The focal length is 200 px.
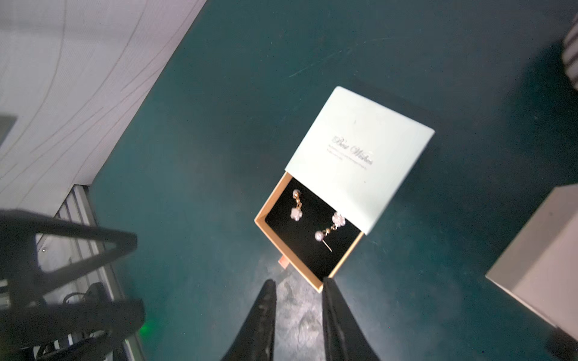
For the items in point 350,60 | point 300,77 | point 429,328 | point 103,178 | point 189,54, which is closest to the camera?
point 429,328

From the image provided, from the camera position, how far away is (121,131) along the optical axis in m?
0.419

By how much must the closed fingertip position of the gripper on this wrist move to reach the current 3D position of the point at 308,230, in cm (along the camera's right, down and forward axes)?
(1.4, -0.2, 10.8)

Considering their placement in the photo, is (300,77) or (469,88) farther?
(300,77)

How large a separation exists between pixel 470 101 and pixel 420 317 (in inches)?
7.09

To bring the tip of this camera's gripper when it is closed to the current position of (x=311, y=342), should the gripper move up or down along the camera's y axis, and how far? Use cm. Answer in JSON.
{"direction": "down", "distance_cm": 9.8}

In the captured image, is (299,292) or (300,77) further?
(300,77)

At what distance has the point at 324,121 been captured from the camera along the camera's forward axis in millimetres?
191

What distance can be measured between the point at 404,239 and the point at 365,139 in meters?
0.091

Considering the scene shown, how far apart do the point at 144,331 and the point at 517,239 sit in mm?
430

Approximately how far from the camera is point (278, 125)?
0.839 ft

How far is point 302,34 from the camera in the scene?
267mm

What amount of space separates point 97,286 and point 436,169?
496 mm

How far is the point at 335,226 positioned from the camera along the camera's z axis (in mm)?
190

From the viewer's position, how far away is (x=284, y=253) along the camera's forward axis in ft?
0.658

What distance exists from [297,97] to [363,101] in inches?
3.77

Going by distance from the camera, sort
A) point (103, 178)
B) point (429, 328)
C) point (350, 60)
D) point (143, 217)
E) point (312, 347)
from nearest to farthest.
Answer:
point (429, 328) < point (312, 347) < point (350, 60) < point (143, 217) < point (103, 178)

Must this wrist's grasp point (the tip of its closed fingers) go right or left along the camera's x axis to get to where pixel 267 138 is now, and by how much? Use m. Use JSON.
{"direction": "left", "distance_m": 0.033}

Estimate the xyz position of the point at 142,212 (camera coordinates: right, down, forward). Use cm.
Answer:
(-24.0, 5.3, 33.0)

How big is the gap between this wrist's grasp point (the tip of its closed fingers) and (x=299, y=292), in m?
0.130

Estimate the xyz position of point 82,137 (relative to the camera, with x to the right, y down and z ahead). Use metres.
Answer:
(-0.393, -0.072, 0.383)

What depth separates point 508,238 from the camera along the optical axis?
6.13 inches

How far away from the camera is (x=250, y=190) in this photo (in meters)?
0.256

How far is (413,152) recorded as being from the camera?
6.24 inches

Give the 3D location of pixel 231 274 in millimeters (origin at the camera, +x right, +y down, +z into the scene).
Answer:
(-70, 109, 244)

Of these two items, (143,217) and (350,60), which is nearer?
(350,60)

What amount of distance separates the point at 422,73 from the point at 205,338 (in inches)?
14.32
